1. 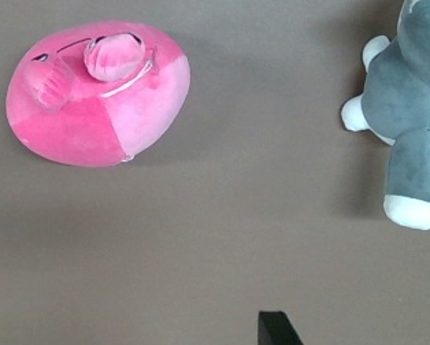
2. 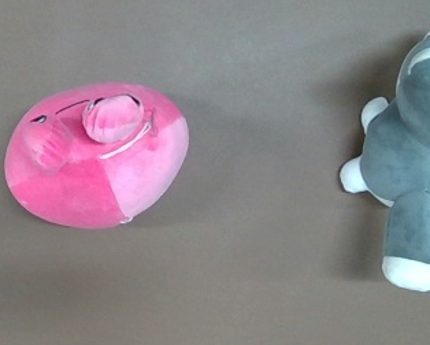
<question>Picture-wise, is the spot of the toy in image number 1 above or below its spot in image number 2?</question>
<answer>above</answer>
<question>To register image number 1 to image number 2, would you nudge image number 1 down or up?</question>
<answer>down</answer>
